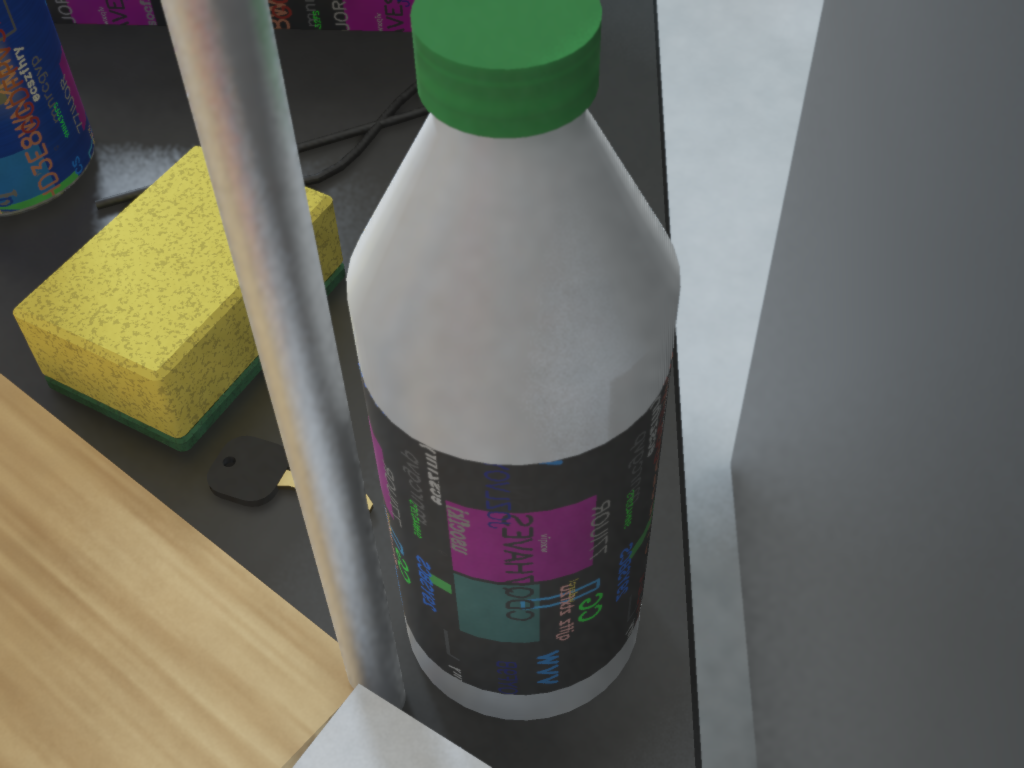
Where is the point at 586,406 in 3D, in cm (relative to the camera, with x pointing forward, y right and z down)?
(21.9, 1.3, 0.4)

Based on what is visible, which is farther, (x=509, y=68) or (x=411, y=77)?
(x=411, y=77)

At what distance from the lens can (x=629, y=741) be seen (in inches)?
12.23

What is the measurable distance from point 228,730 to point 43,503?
3.65 inches

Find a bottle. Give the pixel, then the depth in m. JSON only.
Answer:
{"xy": [515, 361], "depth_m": 0.210}

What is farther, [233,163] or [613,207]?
[613,207]

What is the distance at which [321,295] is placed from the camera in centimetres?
20.0

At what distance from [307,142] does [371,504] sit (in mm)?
170

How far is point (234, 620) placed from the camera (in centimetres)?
31.8

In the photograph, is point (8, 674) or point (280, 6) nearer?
point (8, 674)

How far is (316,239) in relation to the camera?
393 millimetres

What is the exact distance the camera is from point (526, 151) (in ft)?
0.64

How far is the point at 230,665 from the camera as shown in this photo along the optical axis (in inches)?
12.19

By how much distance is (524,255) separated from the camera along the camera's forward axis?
0.20 meters

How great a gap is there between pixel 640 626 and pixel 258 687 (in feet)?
0.34

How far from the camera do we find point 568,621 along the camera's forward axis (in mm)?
278

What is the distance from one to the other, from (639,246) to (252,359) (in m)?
0.20

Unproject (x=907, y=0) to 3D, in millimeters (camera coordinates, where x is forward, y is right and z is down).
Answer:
(672, 220, -213)
